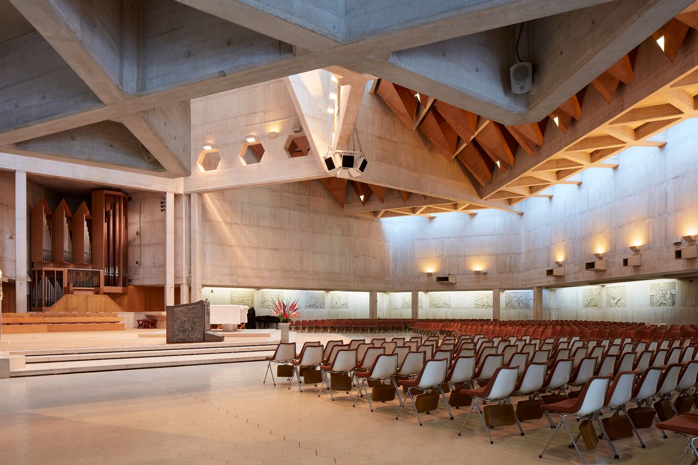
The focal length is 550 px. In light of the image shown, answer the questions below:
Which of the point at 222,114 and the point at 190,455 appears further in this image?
the point at 222,114

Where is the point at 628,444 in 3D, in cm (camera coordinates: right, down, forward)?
(253, 191, 495)

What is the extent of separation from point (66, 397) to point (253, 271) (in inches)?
648

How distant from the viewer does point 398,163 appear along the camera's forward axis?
69.3 feet

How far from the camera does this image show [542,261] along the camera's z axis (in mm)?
23594

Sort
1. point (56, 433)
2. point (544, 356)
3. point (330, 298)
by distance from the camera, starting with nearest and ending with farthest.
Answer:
point (56, 433) < point (544, 356) < point (330, 298)

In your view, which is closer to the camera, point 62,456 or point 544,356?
point 62,456

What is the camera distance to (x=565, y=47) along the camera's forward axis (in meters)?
5.89

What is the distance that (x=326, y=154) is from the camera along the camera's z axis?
18250 millimetres

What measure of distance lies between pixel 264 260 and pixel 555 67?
19499mm

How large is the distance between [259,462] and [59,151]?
5212mm

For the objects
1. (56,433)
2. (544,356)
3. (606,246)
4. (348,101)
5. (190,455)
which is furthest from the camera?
(606,246)

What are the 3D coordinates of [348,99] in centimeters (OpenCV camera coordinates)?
(-2, -359, 1475)

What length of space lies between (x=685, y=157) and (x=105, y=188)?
21658mm

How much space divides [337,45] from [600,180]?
678 inches

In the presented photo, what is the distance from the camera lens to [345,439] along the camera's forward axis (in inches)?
200

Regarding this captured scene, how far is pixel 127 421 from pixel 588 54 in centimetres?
609

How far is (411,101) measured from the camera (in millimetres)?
20172

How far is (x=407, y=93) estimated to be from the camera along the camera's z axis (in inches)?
769

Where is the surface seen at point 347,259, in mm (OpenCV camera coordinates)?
(-96, 1338, 27391)

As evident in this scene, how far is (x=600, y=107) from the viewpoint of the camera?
12.8 metres

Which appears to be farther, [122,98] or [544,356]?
[544,356]

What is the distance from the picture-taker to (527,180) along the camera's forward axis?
800 inches
